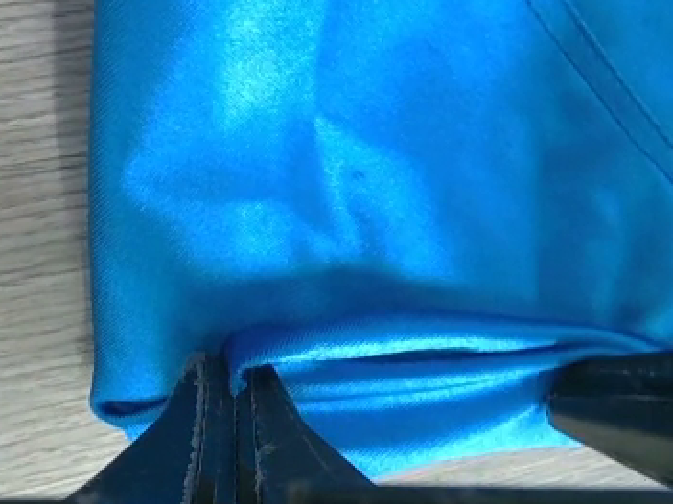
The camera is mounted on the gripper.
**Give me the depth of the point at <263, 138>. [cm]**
14.0

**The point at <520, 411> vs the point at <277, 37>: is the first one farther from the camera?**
yes

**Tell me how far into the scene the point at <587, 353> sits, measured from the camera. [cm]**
18.3

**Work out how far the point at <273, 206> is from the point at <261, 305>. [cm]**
2.2

